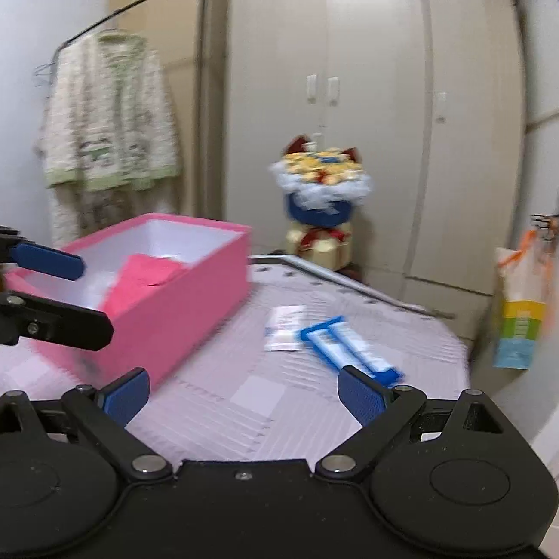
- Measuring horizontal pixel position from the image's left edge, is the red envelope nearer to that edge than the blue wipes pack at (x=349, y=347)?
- yes
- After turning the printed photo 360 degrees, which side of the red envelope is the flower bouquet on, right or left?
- right
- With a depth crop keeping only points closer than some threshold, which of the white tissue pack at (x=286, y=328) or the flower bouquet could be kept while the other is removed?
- the white tissue pack
